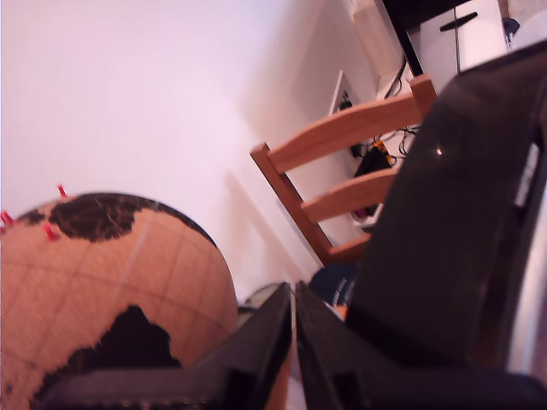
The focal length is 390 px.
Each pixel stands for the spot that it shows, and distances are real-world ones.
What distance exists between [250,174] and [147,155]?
227 millimetres

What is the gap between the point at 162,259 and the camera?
27.6 cm

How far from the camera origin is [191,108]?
2.083 feet

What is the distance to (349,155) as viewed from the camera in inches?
45.25

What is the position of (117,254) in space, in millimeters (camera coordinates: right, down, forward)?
(-106, 34, 258)

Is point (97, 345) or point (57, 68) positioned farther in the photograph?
point (57, 68)

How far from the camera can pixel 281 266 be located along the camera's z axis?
0.755 metres

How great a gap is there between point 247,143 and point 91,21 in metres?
0.320

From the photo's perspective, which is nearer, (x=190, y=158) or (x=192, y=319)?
(x=192, y=319)

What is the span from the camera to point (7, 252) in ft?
0.810

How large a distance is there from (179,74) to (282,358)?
1.977 ft

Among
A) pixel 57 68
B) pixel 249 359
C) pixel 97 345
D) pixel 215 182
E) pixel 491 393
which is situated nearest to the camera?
pixel 491 393

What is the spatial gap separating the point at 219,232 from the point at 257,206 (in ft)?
0.392

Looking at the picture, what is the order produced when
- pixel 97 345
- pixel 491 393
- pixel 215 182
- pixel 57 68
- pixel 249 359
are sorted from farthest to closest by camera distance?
pixel 215 182 > pixel 57 68 > pixel 97 345 > pixel 249 359 > pixel 491 393

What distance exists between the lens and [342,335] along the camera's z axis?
0.093m

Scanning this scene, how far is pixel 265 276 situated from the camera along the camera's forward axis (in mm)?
708

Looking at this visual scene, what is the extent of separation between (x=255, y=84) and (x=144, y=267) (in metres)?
0.612

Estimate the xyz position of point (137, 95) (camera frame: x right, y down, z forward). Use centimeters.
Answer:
(-19.8, -15.5, 55.2)

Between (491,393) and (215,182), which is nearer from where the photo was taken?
(491,393)

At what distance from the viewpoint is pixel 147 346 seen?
0.255 meters

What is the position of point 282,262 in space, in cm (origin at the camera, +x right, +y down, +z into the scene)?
(1.1, 11.6, 75.7)

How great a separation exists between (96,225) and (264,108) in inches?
23.40

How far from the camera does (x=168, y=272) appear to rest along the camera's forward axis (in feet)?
0.902
